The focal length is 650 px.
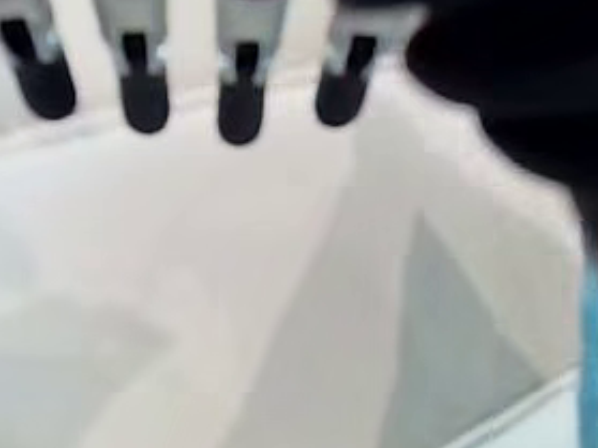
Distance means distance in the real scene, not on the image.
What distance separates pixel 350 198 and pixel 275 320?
0.216ft

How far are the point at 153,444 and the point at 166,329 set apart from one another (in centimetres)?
4.0

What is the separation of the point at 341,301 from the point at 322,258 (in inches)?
0.77

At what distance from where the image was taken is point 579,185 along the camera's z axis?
6.6cm

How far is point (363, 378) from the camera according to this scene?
268 mm

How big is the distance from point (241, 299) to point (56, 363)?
0.072 meters

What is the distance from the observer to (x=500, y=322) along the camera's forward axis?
12.33 inches

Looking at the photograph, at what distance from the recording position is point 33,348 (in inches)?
8.08

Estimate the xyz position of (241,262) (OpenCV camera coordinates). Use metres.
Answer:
(-0.023, 0.015, 0.250)

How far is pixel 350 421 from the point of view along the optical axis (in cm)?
26.1

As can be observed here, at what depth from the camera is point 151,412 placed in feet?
0.721

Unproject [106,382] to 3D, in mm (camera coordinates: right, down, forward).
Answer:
(-66, 54, 214)

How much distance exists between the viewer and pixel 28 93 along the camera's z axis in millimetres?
137

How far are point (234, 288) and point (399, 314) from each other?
79 millimetres

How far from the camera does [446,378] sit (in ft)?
0.952

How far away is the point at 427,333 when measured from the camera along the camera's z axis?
0.290 m

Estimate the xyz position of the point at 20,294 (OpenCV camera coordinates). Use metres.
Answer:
(-0.093, 0.023, 0.206)
